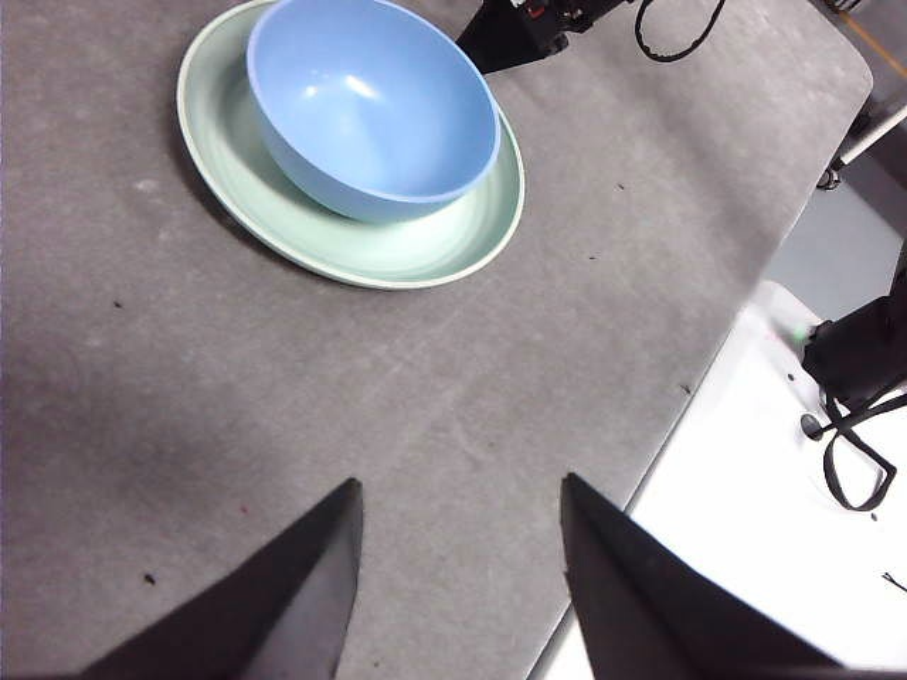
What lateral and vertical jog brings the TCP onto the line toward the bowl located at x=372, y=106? 5.9 cm to the left; 6.7 cm up.
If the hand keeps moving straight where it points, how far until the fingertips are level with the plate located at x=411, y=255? 26.0 cm.
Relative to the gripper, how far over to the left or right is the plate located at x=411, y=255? 3.1 cm to the left.
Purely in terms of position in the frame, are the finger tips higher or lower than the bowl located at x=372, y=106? Lower.
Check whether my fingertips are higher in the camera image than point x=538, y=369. No.
